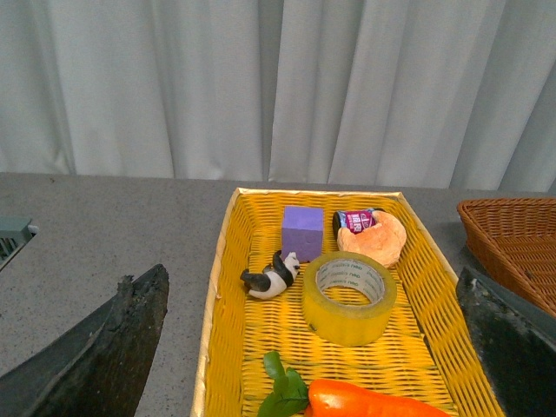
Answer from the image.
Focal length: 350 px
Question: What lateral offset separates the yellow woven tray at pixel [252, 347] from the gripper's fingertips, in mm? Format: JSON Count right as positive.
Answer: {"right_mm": -38}

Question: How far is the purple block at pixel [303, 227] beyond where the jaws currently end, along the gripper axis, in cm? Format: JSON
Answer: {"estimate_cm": 32.4}

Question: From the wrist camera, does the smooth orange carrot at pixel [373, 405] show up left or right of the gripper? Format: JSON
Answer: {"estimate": "right"}

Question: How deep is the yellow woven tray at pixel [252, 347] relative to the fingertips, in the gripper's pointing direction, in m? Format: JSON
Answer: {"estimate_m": 0.180}

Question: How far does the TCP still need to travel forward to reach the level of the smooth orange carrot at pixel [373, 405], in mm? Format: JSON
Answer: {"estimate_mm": 102}

